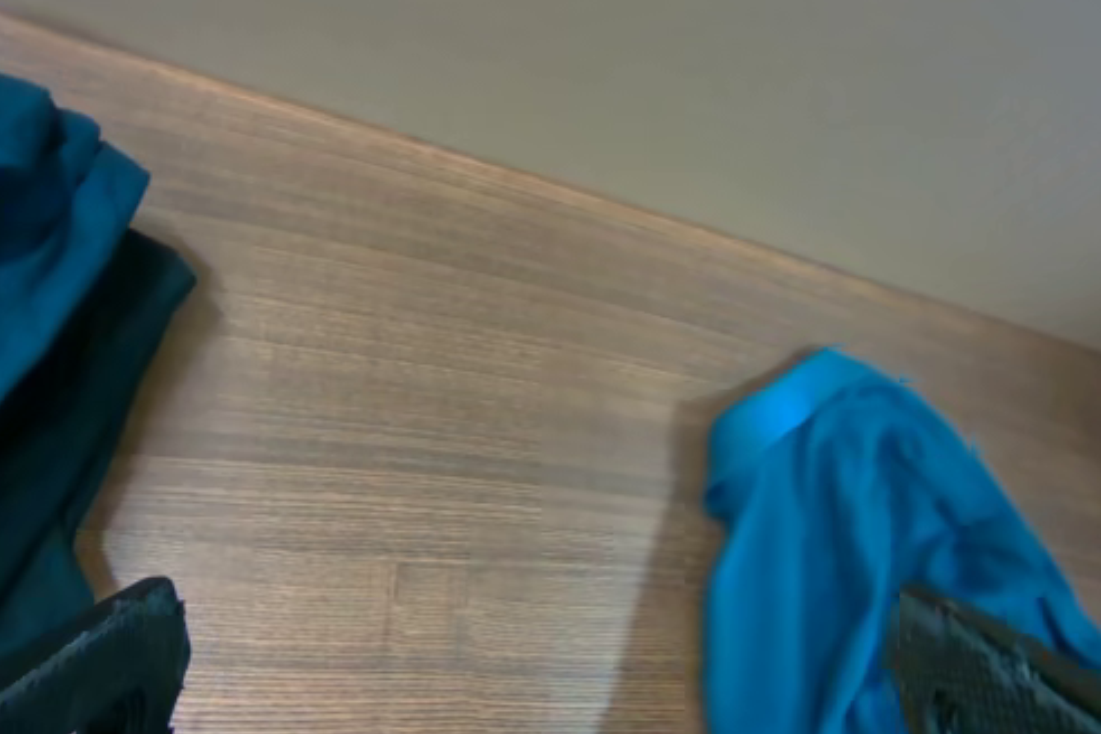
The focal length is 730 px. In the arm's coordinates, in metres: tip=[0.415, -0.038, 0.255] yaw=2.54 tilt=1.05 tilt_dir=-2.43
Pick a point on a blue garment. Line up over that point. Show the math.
Blue garment: at (858, 502)
Going straight down, the gripper lands at: (287, 730)
Offset right in the picture ≈ 0.310 m
Offset up in the picture ≈ 0.132 m
Picture right, in the arm's axes = (cos(yaw), sin(yaw)) = (cos(2.54), sin(2.54)) = (-0.824, 0.566)
Picture up, in the arm's axes = (-sin(yaw), cos(yaw)) = (-0.566, -0.824)
Move = offset right × picture right + offset up × picture up = 0.310 × (-0.824, 0.566) + 0.132 × (-0.566, -0.824) = (-0.330, 0.067) m
Goal = tip + move = (0.415, -0.038) + (-0.330, 0.067) = (0.085, 0.029) m
Length of the move = √((-0.330)² + 0.067²) = 0.337 m
Lined up before moving (within 0.02 m)? 0.337 ≥ 0.02, so no
